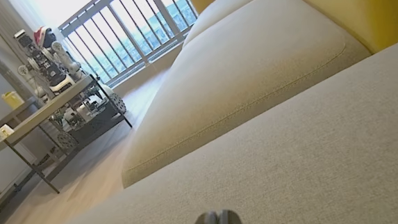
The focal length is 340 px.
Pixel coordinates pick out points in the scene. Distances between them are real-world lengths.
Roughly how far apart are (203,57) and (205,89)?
367mm

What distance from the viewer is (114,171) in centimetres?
198.2

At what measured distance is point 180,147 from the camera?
69.2 centimetres

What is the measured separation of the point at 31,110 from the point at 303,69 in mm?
3105

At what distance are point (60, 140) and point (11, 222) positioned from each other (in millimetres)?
900

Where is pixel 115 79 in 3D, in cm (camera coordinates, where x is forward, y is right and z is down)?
(440.1, -100.9, -38.0)

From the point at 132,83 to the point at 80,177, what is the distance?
201.7 centimetres

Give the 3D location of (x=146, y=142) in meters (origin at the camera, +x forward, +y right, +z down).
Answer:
(0.766, -0.115, 0.068)

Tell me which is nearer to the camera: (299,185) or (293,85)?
(299,185)

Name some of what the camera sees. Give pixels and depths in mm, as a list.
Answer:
- shelf [38,119]: 2203 mm

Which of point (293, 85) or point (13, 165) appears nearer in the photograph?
point (293, 85)

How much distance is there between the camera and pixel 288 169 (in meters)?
0.295

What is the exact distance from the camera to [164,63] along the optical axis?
4.100 m

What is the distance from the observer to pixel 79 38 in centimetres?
433.3

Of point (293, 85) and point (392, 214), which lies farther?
point (293, 85)

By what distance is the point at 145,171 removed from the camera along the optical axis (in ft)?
2.361

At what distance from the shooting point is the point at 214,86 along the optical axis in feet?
2.625

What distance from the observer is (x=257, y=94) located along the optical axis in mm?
662
